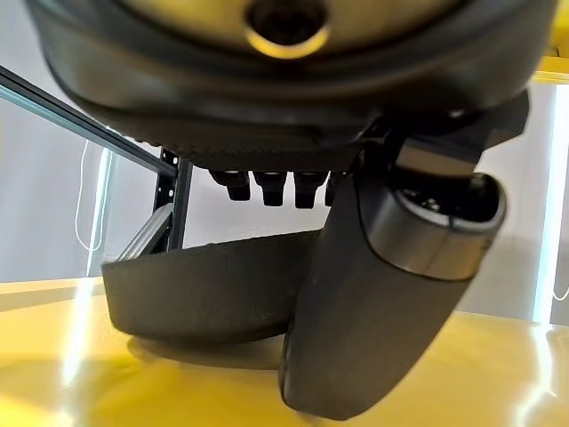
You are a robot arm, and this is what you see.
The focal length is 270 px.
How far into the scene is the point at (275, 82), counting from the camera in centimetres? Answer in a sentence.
In this image, the depth of the point at (275, 82) is roughly 5.2 cm.
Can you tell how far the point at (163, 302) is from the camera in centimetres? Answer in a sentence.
Looking through the camera, the point at (163, 302) is about 13.5 cm away.
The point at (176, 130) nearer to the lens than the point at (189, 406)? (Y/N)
Y
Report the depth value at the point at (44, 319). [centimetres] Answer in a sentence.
The picture puts the point at (44, 319) at a depth of 14.0 cm.
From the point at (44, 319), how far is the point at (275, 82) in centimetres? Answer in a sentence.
The Euclidean distance from the point at (44, 319) to the point at (275, 82) measures 17.5 cm.
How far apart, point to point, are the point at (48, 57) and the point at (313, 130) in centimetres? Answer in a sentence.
Measured point to point, the point at (48, 57) and the point at (313, 130) are 5.2 cm apart.
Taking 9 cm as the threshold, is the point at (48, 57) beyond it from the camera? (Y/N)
N
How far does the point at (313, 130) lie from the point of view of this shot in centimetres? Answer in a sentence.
Measured from the camera, the point at (313, 130) is 6.2 cm away.
